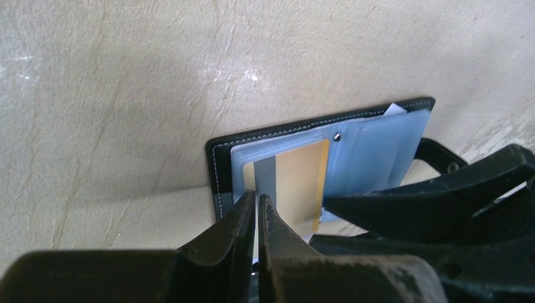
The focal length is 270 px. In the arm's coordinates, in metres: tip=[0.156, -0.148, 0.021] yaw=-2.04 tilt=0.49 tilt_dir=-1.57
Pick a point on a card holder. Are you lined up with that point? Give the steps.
Card holder: pixel (382, 139)
Spot straight below the gripper: (250, 186)
Offset right in the picture ≈ 0.097 m
Offset up in the picture ≈ 0.008 m
Picture right, in the arm's axes = (cos(yaw), sin(yaw)) = (cos(-2.04), sin(-2.04)) = (-0.452, -0.892)
Picture up, in the arm's axes = (-sin(yaw), cos(yaw)) = (0.892, -0.452)
Move = offset right × picture right + offset up × picture up = 0.097 × (-0.452, -0.892) + 0.008 × (0.892, -0.452) = (-0.037, -0.090) m
Target = tip + move = (0.156, -0.148) + (-0.037, -0.090) = (0.119, -0.238) m
Length of the move = √((-0.037)² + (-0.090)²) = 0.097 m
Lined up (within 0.02 m)? 0.097 ≥ 0.02, so no
